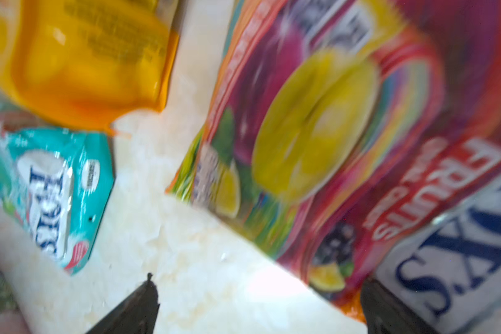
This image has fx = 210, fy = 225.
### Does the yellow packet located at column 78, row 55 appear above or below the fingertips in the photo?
above

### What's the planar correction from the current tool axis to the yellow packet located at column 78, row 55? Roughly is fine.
7cm left, 9cm up

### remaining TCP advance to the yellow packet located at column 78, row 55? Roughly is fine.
4cm

